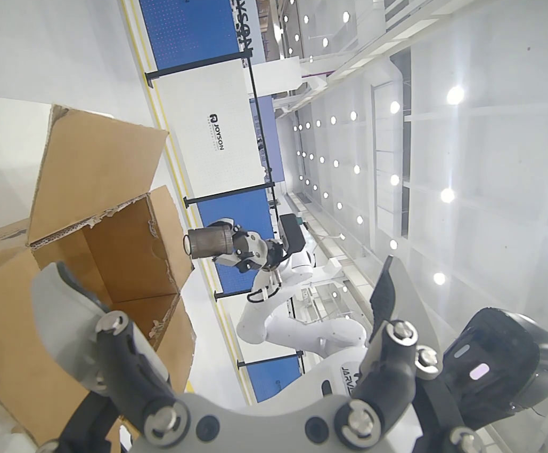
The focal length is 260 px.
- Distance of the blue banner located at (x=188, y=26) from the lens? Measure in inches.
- 100.0 in
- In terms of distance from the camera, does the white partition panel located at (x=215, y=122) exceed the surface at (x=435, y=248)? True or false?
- false
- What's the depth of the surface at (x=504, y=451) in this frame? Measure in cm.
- 430.9 cm
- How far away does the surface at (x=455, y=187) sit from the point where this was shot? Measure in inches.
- 205.5 in
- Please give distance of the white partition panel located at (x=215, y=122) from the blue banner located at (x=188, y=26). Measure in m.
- 0.907 m
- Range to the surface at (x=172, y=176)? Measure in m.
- 2.979 m
